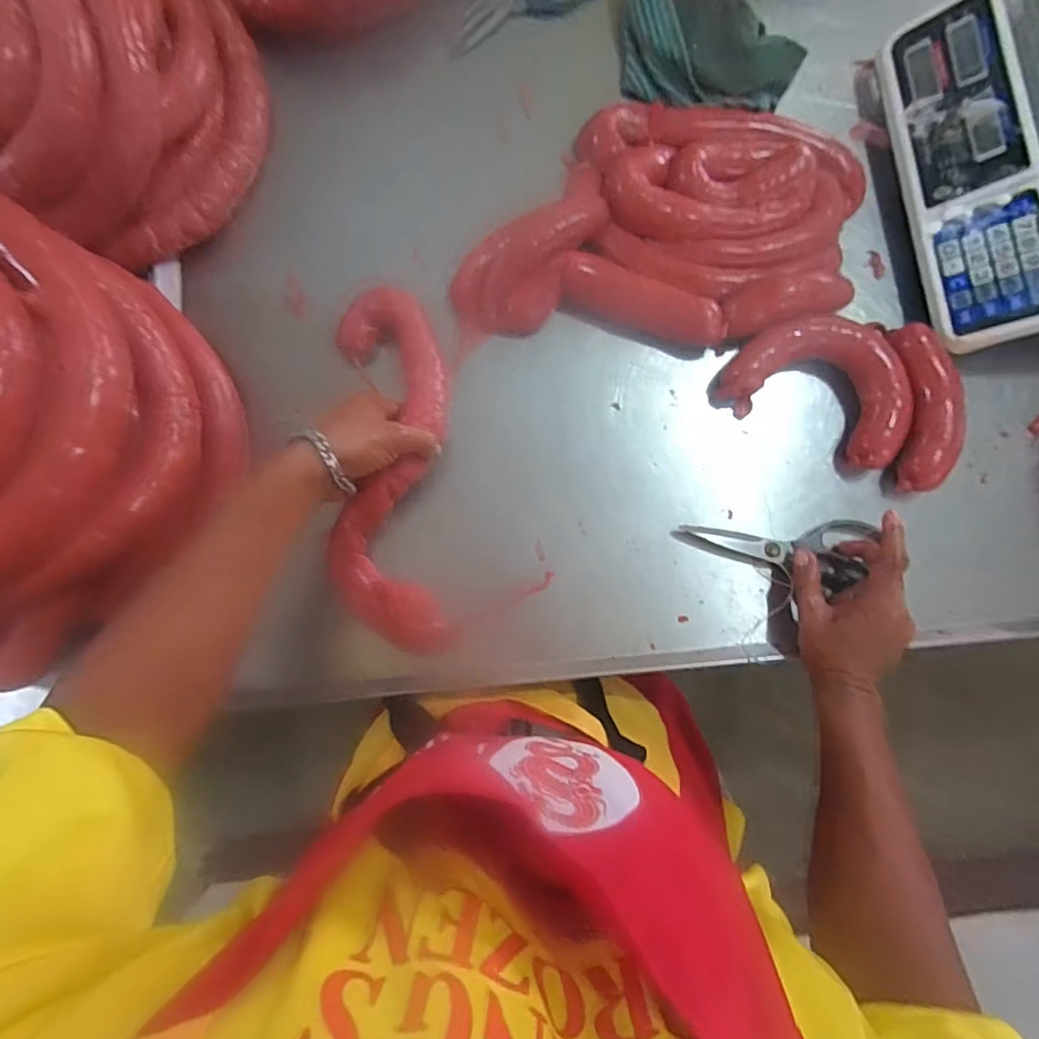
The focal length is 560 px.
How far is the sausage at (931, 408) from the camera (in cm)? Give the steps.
Opposite edges: (922, 323), (928, 492)
Physical span: about 15.6 cm
Apparent span = sqrt((928 - 922)^2 + (492 - 323)^2) = 169 px
Distance = focal length * physical span / apparent span = 560 * 15.6 / 169 = 51.7 cm
